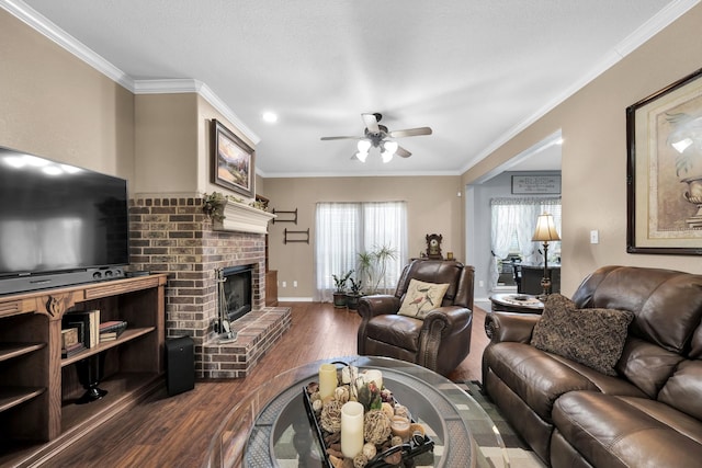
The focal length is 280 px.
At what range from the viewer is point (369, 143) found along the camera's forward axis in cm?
300

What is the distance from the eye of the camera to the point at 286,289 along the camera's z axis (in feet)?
18.1

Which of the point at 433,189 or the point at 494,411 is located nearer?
the point at 494,411

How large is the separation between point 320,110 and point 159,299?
2308 mm

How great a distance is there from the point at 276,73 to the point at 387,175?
11.3 ft

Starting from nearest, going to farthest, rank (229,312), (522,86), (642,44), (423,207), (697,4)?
(697,4)
(642,44)
(522,86)
(229,312)
(423,207)

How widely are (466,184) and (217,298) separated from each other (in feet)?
14.6

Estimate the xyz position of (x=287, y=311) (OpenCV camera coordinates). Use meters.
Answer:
(-0.83, 1.02, 3.72)

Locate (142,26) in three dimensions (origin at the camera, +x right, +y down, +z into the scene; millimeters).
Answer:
(-1353, -1342, 1830)

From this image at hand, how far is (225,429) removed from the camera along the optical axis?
1.18m

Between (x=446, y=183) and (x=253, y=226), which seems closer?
(x=253, y=226)

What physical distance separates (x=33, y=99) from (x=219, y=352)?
2164mm

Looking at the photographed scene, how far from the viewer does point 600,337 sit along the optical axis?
5.16 ft

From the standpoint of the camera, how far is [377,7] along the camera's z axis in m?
1.66

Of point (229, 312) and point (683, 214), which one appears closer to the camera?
point (683, 214)

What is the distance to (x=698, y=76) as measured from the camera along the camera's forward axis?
1.55 meters

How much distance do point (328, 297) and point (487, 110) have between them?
4025mm

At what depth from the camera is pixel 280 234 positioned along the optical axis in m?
5.54

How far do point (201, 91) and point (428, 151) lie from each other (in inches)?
122

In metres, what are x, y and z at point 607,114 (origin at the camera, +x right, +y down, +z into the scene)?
(1.94, -0.91, 2.14)

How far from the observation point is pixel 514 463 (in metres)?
1.49

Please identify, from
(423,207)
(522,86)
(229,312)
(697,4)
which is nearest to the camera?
(697,4)

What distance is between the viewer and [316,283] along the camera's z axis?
545 centimetres
